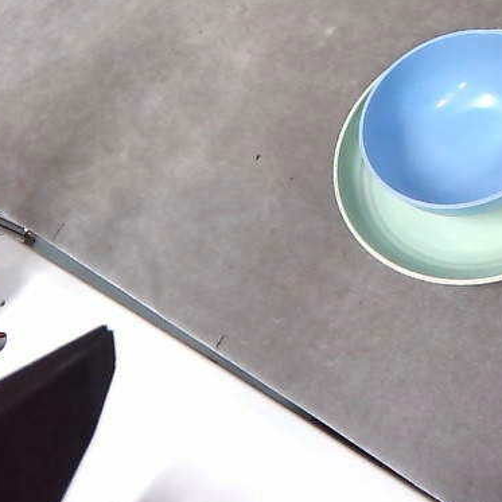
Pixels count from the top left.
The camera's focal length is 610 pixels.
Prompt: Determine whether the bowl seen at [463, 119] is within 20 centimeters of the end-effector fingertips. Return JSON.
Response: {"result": false}

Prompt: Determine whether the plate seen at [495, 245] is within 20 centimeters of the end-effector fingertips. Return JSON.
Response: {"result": false}

